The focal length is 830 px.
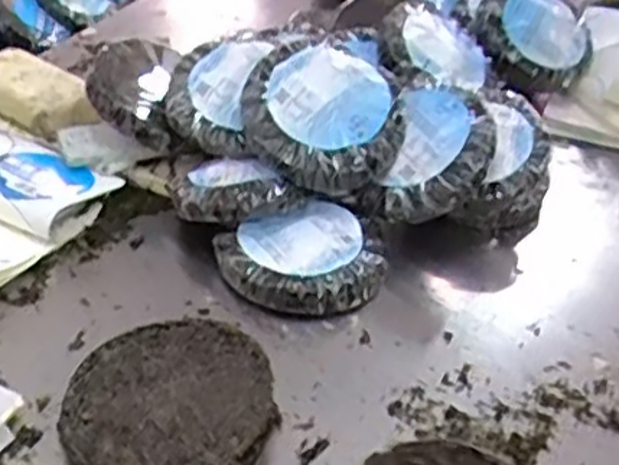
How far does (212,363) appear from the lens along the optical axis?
0.81 metres

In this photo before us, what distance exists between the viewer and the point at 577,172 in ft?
3.82

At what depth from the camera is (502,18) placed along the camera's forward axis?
1238mm

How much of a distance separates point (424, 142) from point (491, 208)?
0.416 feet

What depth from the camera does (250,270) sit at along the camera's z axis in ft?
3.08

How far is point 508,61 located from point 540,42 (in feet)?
0.17

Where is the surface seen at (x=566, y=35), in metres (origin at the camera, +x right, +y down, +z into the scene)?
(0.382, -0.293, 1.244)

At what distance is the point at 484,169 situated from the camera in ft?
3.15

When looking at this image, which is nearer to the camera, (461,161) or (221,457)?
(221,457)

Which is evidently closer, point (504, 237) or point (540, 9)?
point (504, 237)

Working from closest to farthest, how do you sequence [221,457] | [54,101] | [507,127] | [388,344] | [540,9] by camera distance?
[221,457] < [388,344] < [507,127] < [54,101] < [540,9]

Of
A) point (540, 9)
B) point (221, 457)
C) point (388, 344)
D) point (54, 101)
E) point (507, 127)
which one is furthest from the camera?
point (540, 9)

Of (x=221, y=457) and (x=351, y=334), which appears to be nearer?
(x=221, y=457)

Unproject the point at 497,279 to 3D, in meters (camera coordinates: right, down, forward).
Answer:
(0.247, 0.062, 1.100)

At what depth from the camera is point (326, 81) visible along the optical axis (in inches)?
38.52

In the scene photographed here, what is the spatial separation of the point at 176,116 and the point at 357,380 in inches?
16.08

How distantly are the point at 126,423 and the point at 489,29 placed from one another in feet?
2.65

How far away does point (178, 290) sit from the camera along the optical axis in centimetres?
98.4

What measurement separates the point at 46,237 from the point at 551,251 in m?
0.62

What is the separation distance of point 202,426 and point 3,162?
49.2cm

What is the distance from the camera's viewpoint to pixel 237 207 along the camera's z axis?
0.96 metres

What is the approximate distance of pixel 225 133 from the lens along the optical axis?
1016mm

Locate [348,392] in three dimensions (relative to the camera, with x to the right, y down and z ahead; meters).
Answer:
(0.040, 0.165, 0.858)
